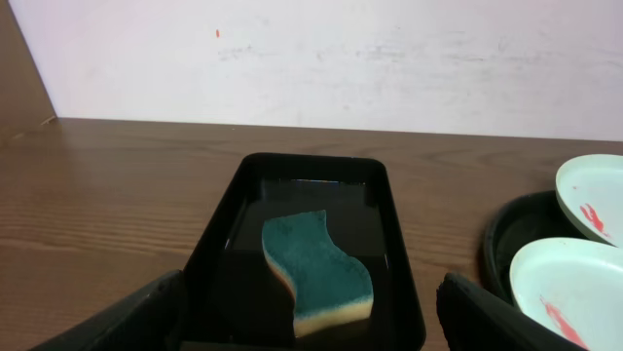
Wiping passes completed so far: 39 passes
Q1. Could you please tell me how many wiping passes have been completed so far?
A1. So far, 39 wiping passes have been completed.

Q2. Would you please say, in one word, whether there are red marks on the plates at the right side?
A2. Yes

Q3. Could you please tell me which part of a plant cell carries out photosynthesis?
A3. The chloroplast

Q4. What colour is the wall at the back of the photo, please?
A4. White

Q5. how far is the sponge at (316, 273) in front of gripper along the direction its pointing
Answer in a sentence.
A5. Depth-wise, along the approach, the sponge at (316, 273) lies in front of the fingers by 13.6 centimetres.

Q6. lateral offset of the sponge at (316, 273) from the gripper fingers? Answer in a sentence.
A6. The arm's lateral step to align the jaws with the sponge at (316, 273) is 0.3 centimetres to the right.

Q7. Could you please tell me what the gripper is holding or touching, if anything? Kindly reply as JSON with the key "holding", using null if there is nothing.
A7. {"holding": null}

